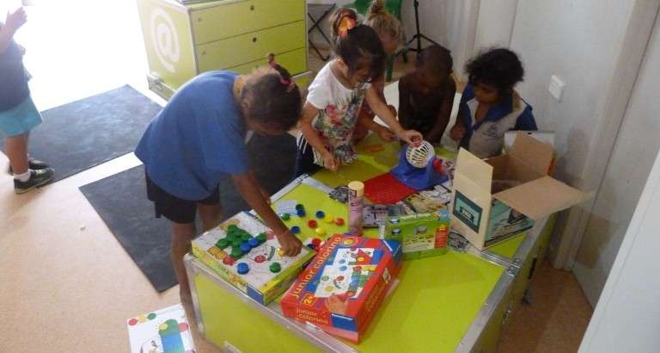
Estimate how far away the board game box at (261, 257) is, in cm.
134.0
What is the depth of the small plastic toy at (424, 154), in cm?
174.0
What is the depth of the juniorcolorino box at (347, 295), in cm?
123.1
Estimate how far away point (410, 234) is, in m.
1.410
